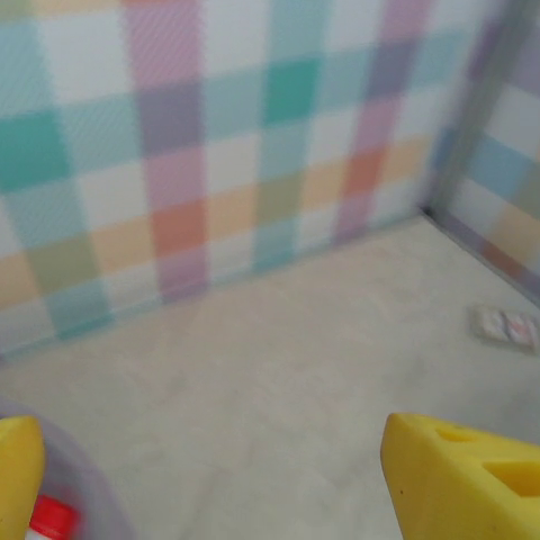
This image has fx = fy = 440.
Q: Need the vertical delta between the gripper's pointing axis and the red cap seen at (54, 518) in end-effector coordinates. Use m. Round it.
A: Moving 0.16 m down aligns it.
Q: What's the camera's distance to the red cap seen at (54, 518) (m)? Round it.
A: 0.25 m or so.
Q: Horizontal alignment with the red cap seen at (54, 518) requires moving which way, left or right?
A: I'd say left.
